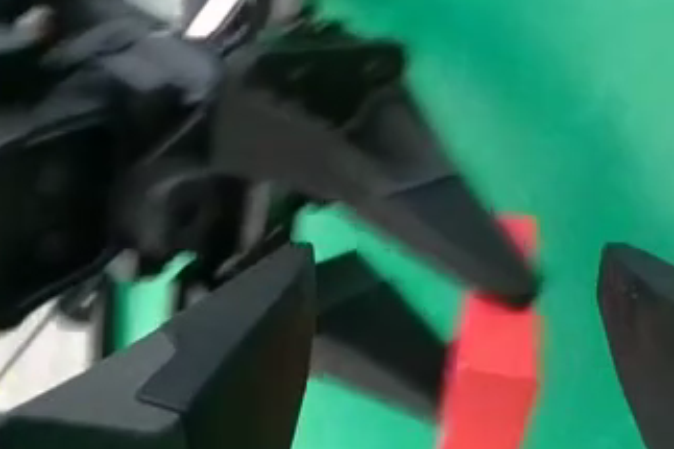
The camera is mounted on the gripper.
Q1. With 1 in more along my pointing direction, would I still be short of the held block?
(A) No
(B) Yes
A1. (A)

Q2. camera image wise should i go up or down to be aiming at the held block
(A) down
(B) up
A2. (A)

